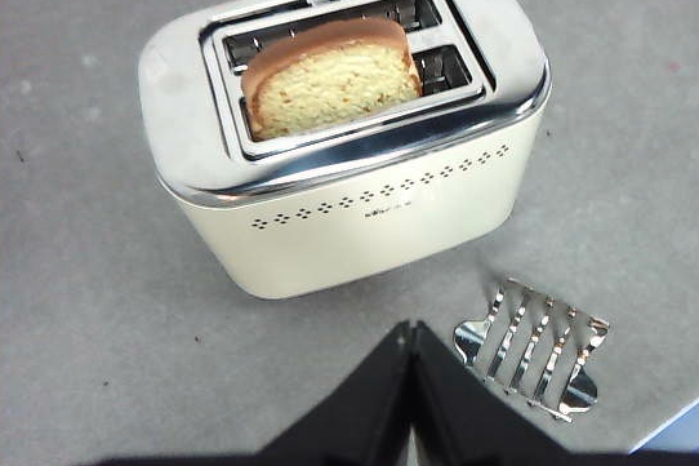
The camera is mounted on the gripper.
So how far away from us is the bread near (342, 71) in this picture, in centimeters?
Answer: 32.3 cm.
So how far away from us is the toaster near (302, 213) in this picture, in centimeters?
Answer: 34.8 cm.
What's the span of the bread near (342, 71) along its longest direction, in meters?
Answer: 0.098 m.
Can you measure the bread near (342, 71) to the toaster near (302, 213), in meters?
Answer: 0.086 m.
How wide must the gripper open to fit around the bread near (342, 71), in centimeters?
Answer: 5.2 cm.
